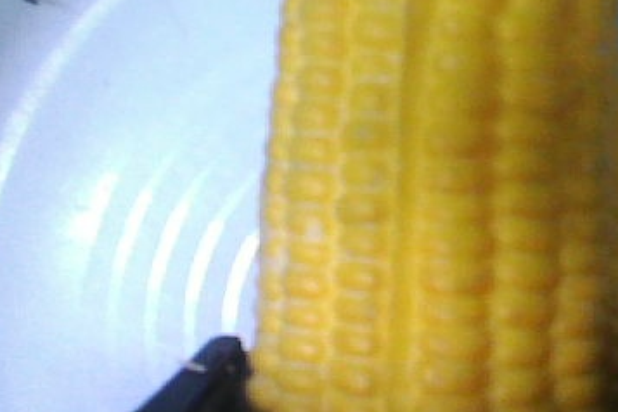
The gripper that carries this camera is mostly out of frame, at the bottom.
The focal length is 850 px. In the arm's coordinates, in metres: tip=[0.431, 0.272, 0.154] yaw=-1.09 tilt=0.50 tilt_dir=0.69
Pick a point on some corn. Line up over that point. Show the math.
Corn: at (438, 383)
Spot straight below the gripper: (445, 393)
Offset right in the picture ≈ 0.002 m
Offset up in the picture ≈ 0.004 m
Picture right, in the arm's axes = (cos(yaw), sin(yaw)) = (cos(-1.09), sin(-1.09)) = (0.462, -0.887)
Picture up, in the arm's axes = (-sin(yaw), cos(yaw)) = (0.887, 0.462)
Move = offset right · picture right + offset up · picture up = 0.002 · (0.462, -0.887) + 0.004 · (0.887, 0.462) = (0.004, 0.000) m
Goal = tip + move = (0.431, 0.272) + (0.004, 0.000) = (0.435, 0.272) m
Distance to move = √(0.004² + 0.000²) = 0.004 m
Lined up before moving (within 0.02 m)? 0.004 < 0.02, so yes
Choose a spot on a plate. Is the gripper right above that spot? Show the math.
Plate: at (73, 83)
Spot straight below the gripper: (445, 393)
Offset right in the picture ≈ -0.066 m
Offset up in the picture ≈ 0.050 m
Picture right, in the arm's axes = (cos(yaw), sin(yaw)) = (cos(-1.09), sin(-1.09)) = (0.462, -0.887)
Picture up, in the arm's axes = (-sin(yaw), cos(yaw)) = (0.887, 0.462)
Move = offset right · picture right + offset up · picture up = -0.066 · (0.462, -0.887) + 0.050 · (0.887, 0.462) = (0.014, 0.082) m
Goal = tip + move = (0.431, 0.272) + (0.014, 0.082) = (0.445, 0.354) m
Distance to move = √(0.014² + 0.082²) = 0.083 m
Lined up (within 0.02 m)? 0.083 ≥ 0.02, so no
